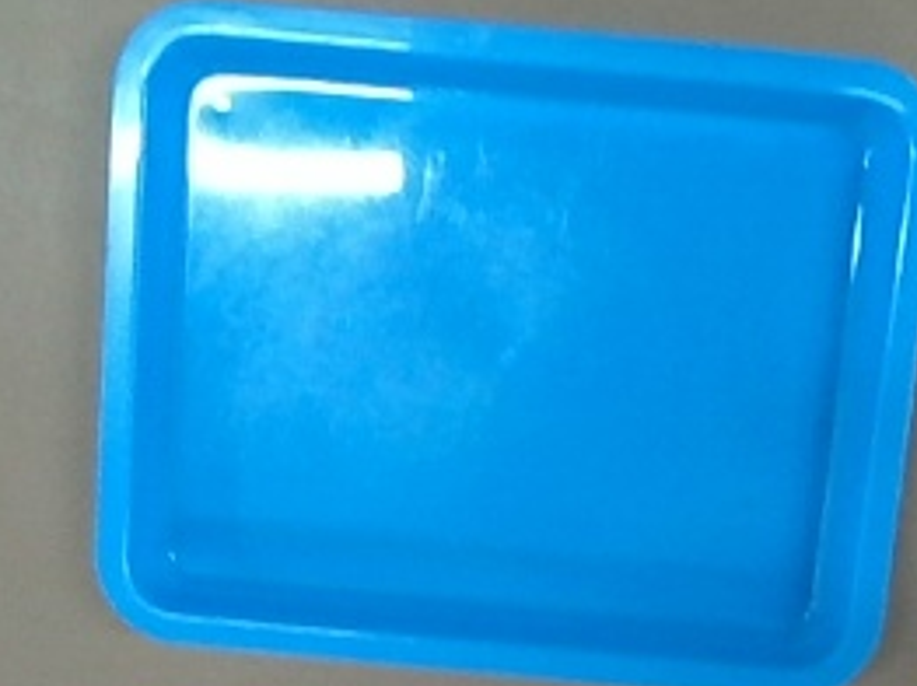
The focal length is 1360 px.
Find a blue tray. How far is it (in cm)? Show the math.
Position in the image: (512, 334)
Edge pixels: (105, 313), (910, 387)
Size in pixels = √((910 − 105)² + (387 − 313)²) = 808 px
Physical size ≈ 33.4 cm
Depth = focal length × physical size / size in pixels = 1360 × 33.4 / 808 = 56.2 cm
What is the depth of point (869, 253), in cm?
56.6
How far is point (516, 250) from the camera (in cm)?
57.6
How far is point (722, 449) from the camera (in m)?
0.590
